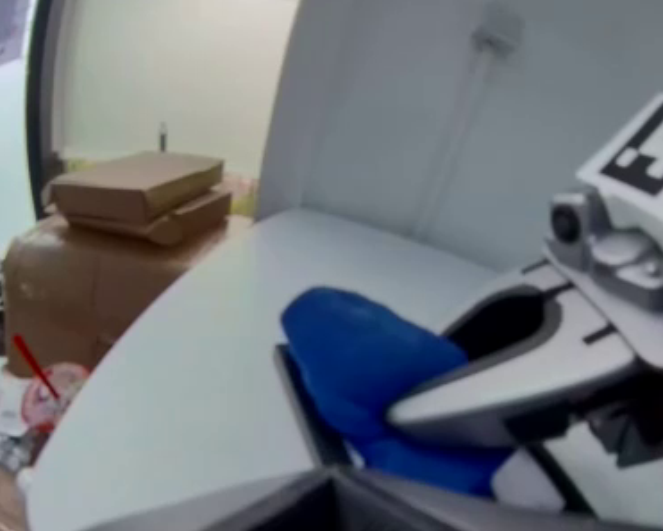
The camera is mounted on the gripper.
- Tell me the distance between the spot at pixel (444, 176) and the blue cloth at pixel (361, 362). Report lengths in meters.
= 0.552
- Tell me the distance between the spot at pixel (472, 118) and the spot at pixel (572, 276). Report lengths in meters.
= 0.542
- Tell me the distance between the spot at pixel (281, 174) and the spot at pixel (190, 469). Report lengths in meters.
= 0.528
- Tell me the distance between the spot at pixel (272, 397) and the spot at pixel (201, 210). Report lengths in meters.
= 0.363
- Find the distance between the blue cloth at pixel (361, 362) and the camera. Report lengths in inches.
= 4.3
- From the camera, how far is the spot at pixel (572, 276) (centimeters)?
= 9.9
